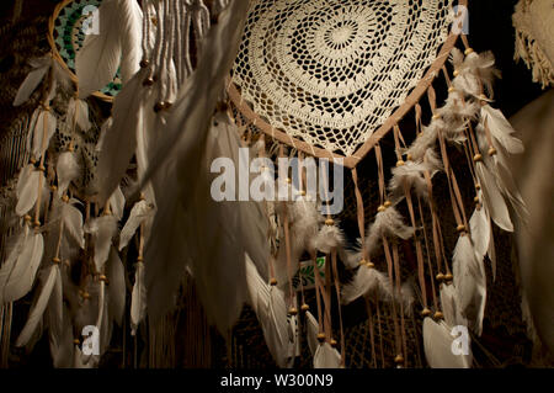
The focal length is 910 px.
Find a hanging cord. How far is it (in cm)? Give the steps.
Position in the image: (388, 256)
Edges: (378, 143), (398, 365)
Size in pixels = √((398 − 378)² + (365 − 143)²) = 223 px
Actual size ≈ 25.3 cm
Depth = focal length × actual size / size in pixels = 910 × 25.3 / 223 = 103.2 cm
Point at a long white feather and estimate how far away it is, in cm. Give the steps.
Position in the image: (270, 313)
Edges: (246, 255), (286, 364)
Size in pixels = √((286 − 246)² + (364 − 255)²) = 116 px
Actual size ≈ 12.3 cm
Depth = focal length × actual size / size in pixels = 910 × 12.3 / 116 = 96.5 cm
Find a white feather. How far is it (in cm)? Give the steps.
Position in the image: (121, 134)
Edges: (102, 201), (143, 69)
Size in pixels = √((143 − 102)² + (201 − 69)²) = 138 px
Actual size ≈ 13.1 cm
Depth = focal length × actual size / size in pixels = 910 × 13.1 / 138 = 86.4 cm
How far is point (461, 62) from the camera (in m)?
1.143
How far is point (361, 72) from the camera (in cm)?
118.8
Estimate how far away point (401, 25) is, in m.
1.186
